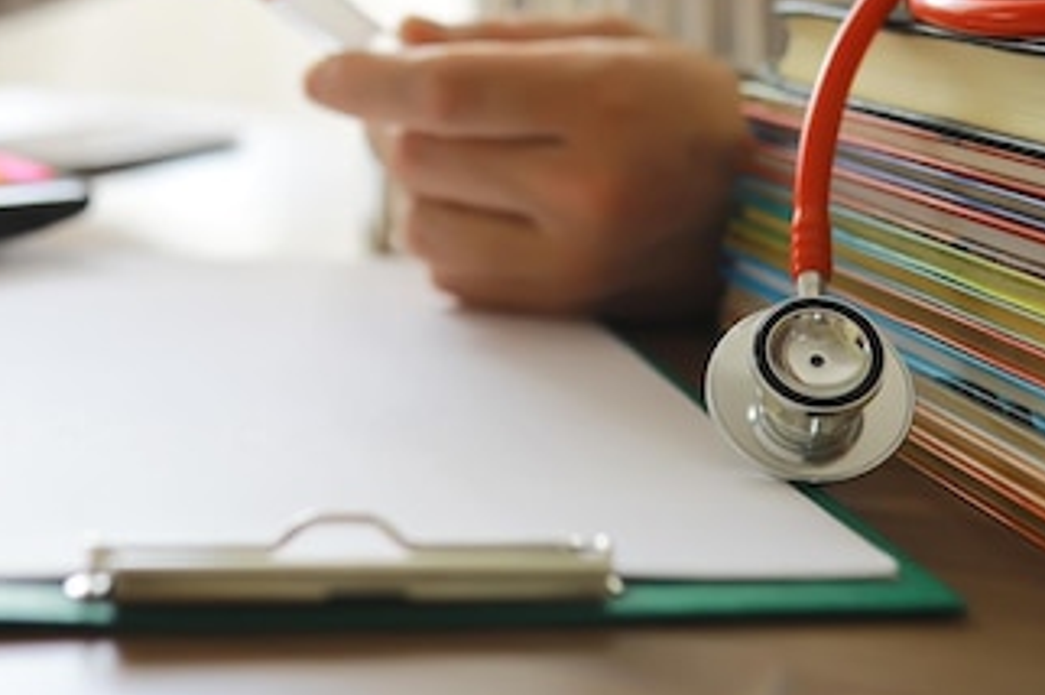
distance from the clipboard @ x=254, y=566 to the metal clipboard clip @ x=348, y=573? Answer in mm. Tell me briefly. Around 18 millimeters, point to point.
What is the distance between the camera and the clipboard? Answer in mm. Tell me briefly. Around 542 millimeters.
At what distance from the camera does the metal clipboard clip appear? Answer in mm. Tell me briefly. Roughly 544 millimeters.
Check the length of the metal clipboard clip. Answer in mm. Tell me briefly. About 106 millimeters.
